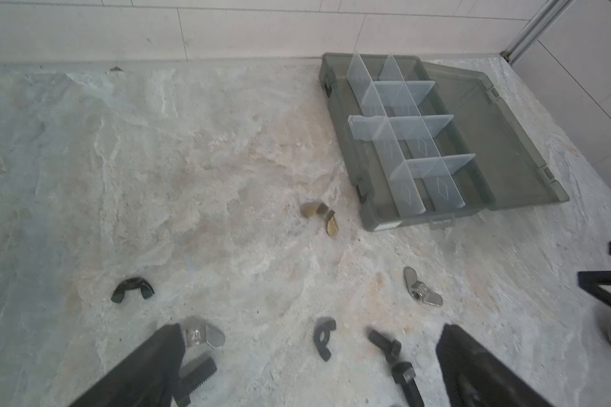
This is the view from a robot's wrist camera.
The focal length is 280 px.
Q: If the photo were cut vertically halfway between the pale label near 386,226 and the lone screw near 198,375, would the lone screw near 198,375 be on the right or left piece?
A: left
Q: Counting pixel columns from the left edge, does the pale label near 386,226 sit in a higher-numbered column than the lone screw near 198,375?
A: yes
